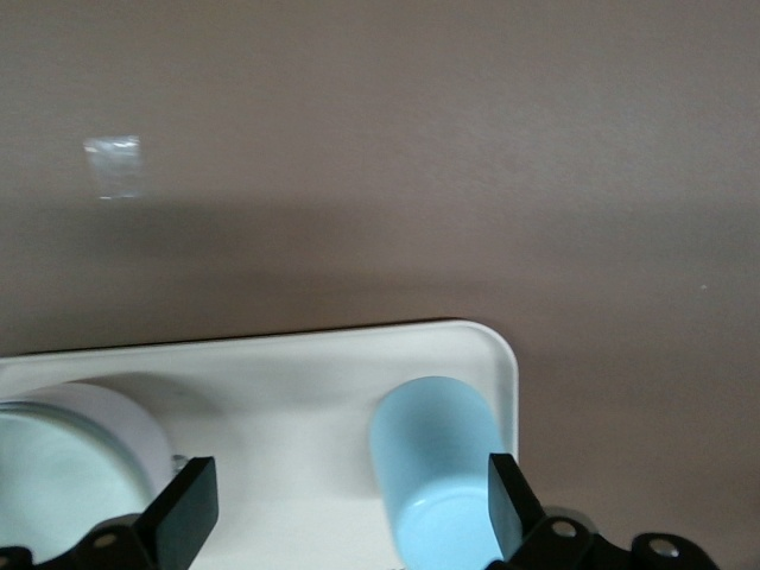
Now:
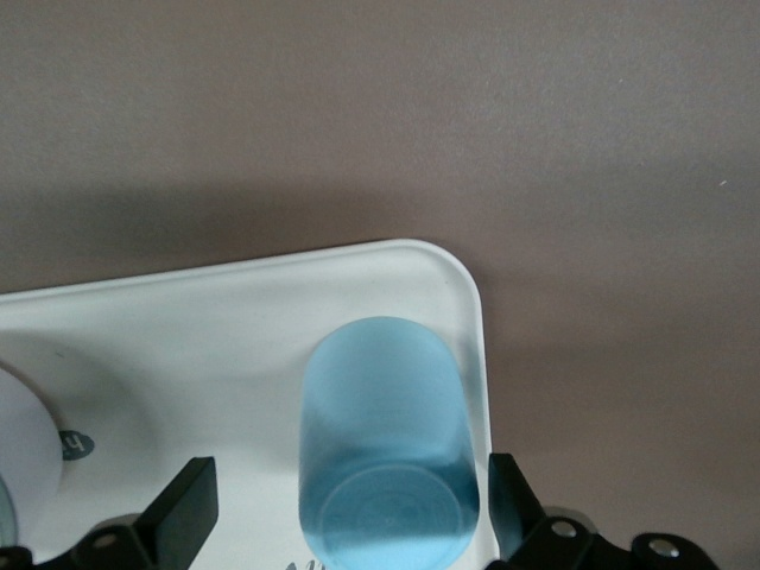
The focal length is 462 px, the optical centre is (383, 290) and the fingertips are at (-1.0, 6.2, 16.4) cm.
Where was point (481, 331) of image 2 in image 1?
[516, 390]
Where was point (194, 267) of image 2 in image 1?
[284, 334]
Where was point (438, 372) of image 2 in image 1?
[480, 420]
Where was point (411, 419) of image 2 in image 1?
[463, 459]
